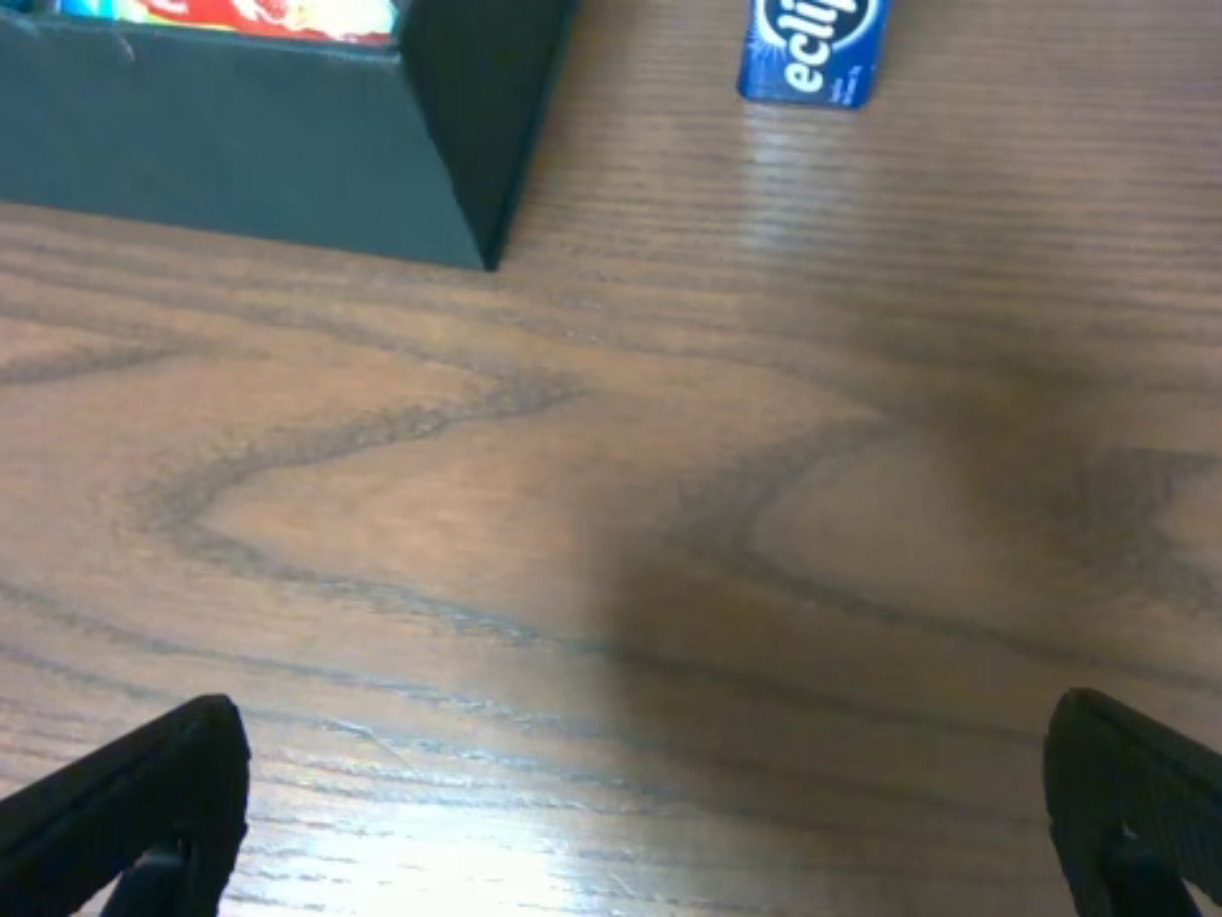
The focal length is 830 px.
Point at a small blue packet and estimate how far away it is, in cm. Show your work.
Position in the image: (785, 62)
Edges: (747, 45), (876, 55)
Span in pixels = sqrt((876 - 747)^2 + (55 - 45)^2) = 129 px
Actual span ≈ 3.5 cm
Distance = focal length * actual span / span in pixels = 830 * 3.5 / 129 = 22.5 cm
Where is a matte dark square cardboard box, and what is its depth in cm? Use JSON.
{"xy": [299, 141], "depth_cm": 19.0}
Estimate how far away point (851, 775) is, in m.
0.181
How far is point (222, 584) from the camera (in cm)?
20.4
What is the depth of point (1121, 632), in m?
0.187
